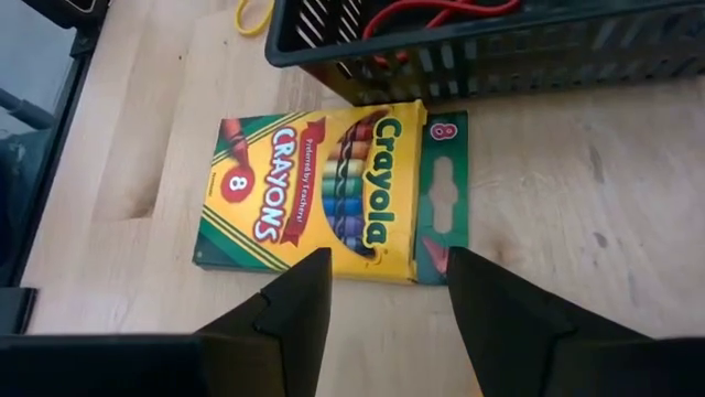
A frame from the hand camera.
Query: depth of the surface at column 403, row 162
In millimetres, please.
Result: 133
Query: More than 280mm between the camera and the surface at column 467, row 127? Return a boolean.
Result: false
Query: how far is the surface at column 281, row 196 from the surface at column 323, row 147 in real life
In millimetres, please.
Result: 27
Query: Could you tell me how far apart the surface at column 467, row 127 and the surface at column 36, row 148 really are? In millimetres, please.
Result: 281
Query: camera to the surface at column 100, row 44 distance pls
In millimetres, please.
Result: 256
